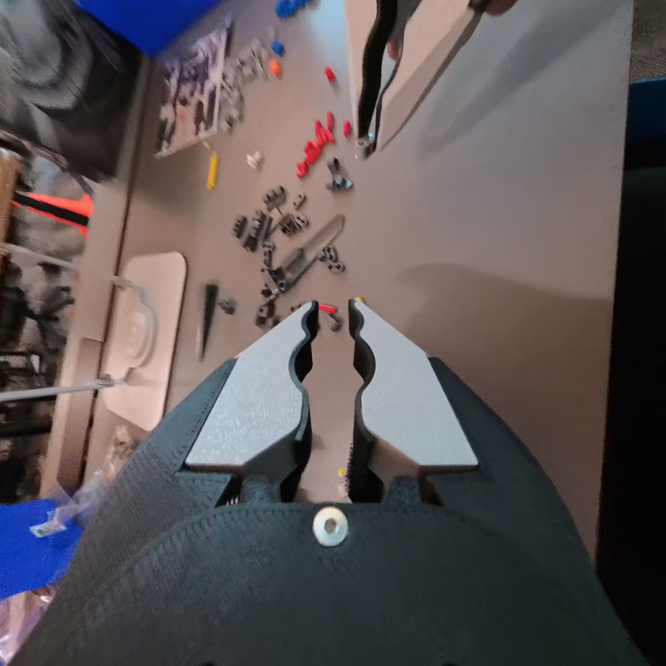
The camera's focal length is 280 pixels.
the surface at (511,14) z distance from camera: 18 centimetres.
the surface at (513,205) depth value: 17 centimetres.
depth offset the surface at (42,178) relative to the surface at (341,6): 336 centimetres.
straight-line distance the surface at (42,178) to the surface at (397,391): 555 centimetres.
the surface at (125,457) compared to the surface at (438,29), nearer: The surface at (438,29).
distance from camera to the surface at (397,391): 8 centimetres.
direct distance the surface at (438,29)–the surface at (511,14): 13 centimetres.
